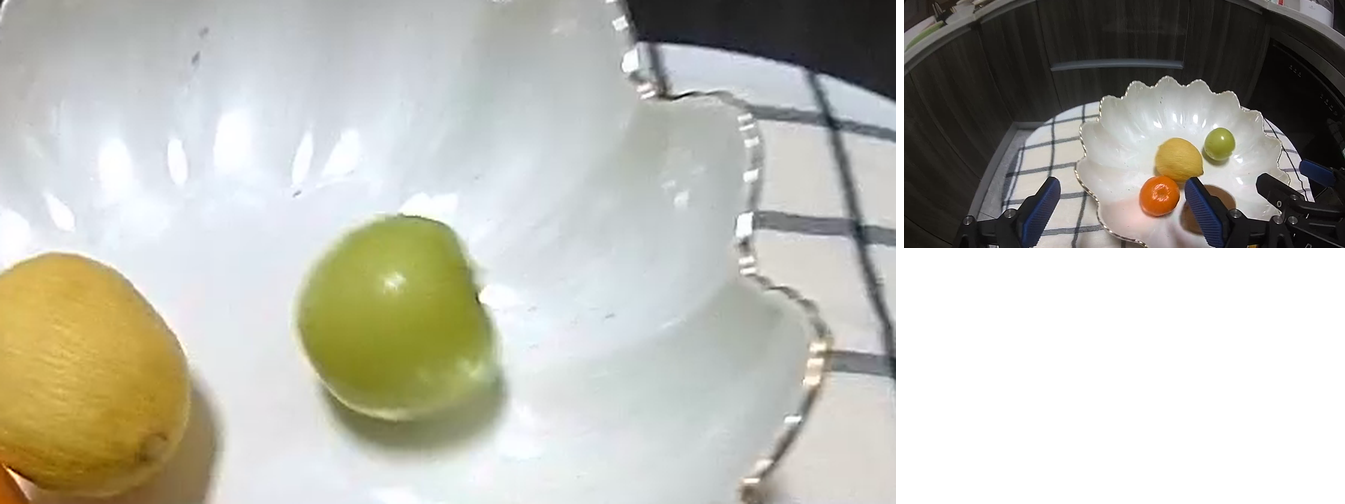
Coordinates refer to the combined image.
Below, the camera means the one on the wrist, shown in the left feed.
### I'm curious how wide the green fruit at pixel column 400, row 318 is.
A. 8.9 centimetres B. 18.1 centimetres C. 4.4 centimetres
C.

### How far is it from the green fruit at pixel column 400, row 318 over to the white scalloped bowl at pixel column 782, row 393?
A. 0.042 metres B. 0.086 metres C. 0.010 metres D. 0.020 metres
B.

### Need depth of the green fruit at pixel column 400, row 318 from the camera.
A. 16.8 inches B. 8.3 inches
B.

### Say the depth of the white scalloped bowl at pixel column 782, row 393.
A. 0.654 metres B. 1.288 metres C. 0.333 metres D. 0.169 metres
D.

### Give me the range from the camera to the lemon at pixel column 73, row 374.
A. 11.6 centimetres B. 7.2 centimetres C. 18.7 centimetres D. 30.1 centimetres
C.

